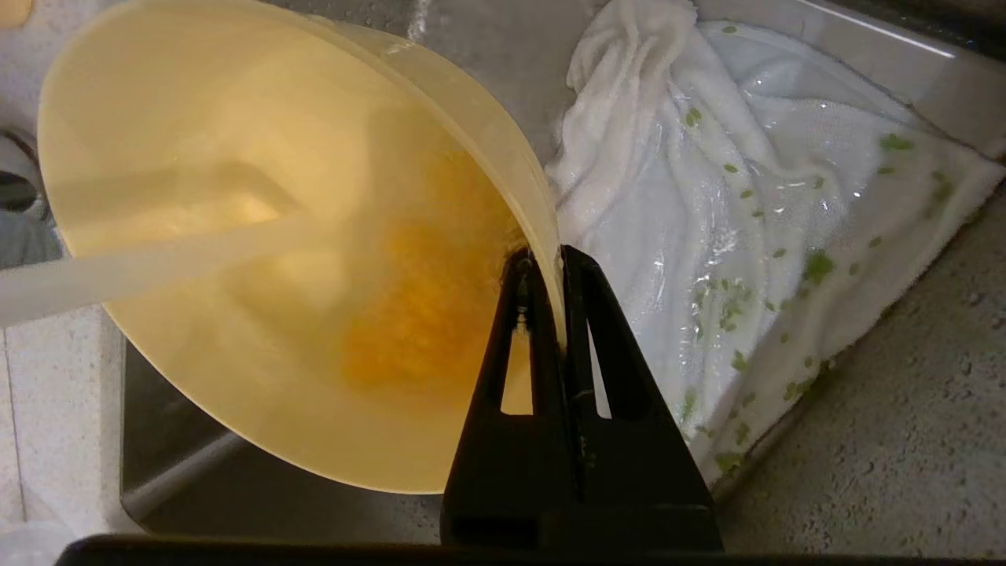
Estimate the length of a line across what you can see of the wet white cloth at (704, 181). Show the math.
True size ≈ 25.5 cm
Endpoints: (573, 56), (863, 333)
Apparent size = √((863 − 573)² + (333 − 56)²) = 401 px
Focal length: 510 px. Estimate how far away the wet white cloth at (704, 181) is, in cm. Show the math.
Distance = focal length × true size / apparent size = 510 × 25.5 / 401 = 32.4 cm
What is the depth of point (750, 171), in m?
0.31
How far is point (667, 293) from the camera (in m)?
0.35
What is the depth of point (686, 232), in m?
0.34
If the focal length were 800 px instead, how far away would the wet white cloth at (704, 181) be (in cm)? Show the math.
Distance = focal length × true size / apparent size = 800 × 25.5 / 401 = 50.9 cm
